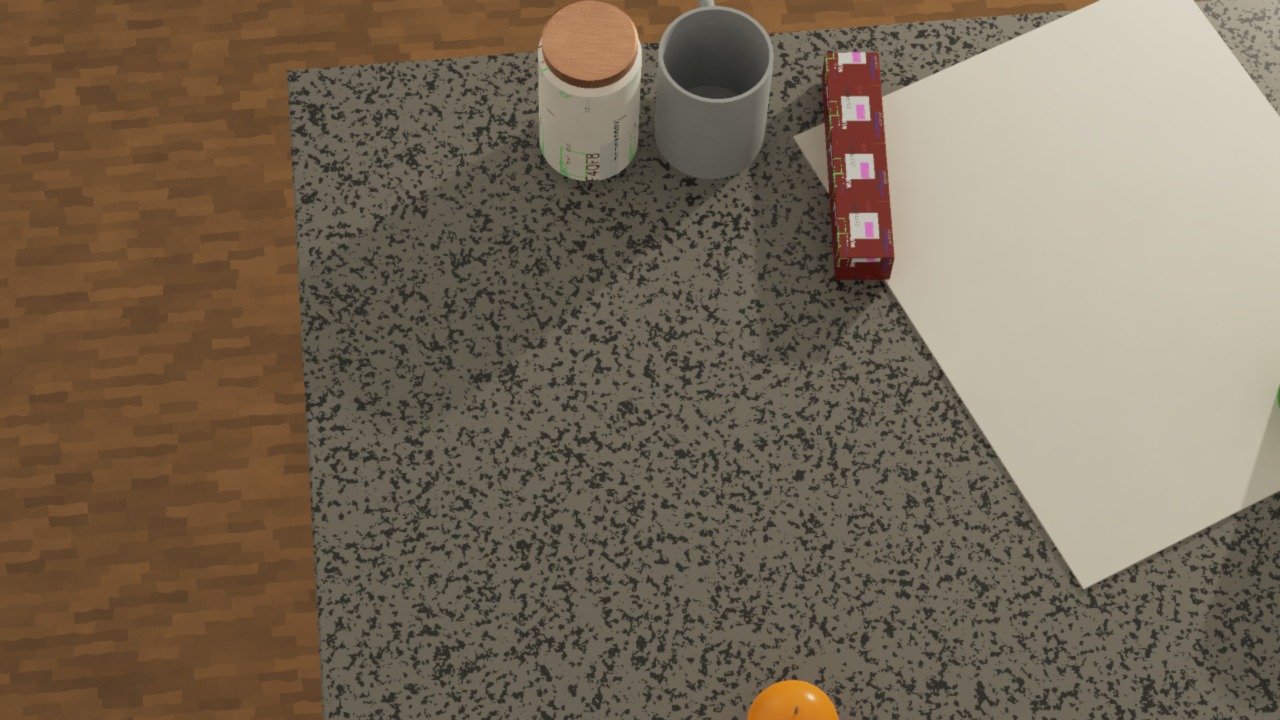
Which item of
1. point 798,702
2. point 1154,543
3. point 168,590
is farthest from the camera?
point 168,590

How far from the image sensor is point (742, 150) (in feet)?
6.715

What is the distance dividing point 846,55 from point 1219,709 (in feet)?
1.913

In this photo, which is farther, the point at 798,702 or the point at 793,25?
the point at 793,25

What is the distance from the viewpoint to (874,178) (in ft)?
6.662

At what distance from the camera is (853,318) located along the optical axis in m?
2.018

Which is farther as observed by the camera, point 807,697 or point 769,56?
point 769,56

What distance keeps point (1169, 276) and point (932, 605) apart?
33.6 cm

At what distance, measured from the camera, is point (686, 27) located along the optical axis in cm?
202.1

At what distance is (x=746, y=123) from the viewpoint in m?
2.013

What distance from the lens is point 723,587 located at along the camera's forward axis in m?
1.915

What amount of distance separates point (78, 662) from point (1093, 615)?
124.2 centimetres

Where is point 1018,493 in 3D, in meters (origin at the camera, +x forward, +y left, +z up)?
(1.955, -0.280, -0.099)

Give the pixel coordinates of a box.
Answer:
(857, 167)

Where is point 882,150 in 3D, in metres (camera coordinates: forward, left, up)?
(2.042, -0.187, 0.162)

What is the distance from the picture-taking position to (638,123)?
204.9 centimetres

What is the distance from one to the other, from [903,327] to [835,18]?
1.183 meters

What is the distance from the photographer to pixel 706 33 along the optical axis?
2.039 m
